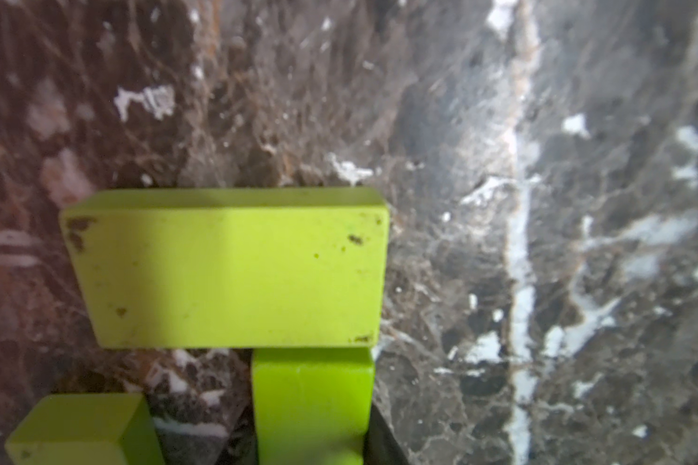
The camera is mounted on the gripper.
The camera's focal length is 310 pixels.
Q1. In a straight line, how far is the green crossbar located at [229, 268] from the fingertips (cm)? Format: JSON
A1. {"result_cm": 6.0}

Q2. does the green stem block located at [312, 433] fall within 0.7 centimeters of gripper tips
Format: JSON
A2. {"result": false}

